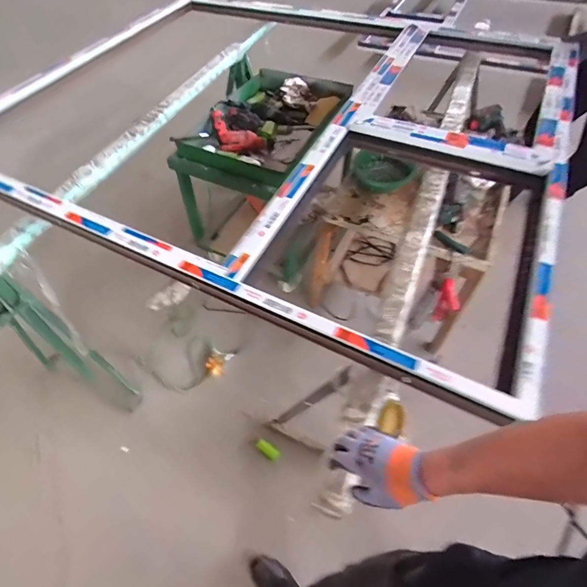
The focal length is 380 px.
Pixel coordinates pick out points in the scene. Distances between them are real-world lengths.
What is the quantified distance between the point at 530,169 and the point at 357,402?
2.730ft

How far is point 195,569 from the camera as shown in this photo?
133.0 centimetres

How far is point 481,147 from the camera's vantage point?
3.648 feet

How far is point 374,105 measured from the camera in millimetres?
1305

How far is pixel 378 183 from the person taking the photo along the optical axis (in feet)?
4.659

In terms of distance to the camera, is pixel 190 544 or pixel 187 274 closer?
pixel 187 274

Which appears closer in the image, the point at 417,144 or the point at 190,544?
the point at 417,144

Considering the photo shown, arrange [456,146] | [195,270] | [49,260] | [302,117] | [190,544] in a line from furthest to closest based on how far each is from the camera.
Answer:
[49,260], [302,117], [190,544], [456,146], [195,270]

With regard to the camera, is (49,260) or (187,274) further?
(49,260)

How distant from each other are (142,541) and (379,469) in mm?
1177

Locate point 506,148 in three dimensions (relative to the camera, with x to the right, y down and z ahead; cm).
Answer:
(58.4, -40.9, 109.9)

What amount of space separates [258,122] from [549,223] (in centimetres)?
107.3

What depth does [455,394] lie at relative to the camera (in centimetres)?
74.1

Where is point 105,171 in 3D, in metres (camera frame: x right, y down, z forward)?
(-0.639, -0.416, 1.192)

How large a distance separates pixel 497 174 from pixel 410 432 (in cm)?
75.9

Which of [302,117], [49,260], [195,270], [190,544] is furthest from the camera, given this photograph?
[49,260]

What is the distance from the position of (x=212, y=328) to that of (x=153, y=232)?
124.3 cm

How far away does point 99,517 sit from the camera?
1.357 metres

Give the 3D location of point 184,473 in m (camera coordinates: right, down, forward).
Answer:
(-0.429, 0.685, 1.475)

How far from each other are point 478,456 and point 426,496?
0.362 ft

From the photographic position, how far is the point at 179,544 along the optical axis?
136.2 centimetres

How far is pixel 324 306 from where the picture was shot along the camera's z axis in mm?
1812

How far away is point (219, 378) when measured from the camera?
5.320 ft
